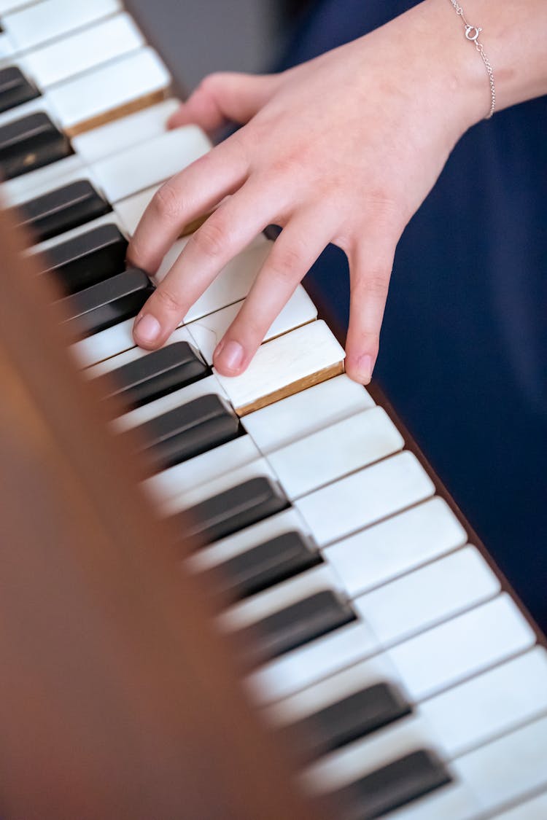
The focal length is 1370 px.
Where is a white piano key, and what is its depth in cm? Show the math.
Pixel: (462, 647)
Endpoints: (401, 675), (524, 619)
Apparent size = sqrt((524 - 401)**2 + (675 - 619)**2) = 135 px
Real size ~ 5.0 cm
Depth = focal length * real size / apparent size = 1370 * 5.0 / 135 = 50.7 cm
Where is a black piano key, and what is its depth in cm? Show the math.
Pixel: (347, 721)
Endpoints: (291, 743), (402, 696)
Apparent size = sqrt((402 - 291)**2 + (743 - 696)**2) = 121 px
Real size ~ 4.4 cm
Depth = focal length * real size / apparent size = 1370 * 4.4 / 121 = 49.8 cm
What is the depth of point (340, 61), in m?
0.652
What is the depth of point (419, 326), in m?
0.731
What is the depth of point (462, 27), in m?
0.671
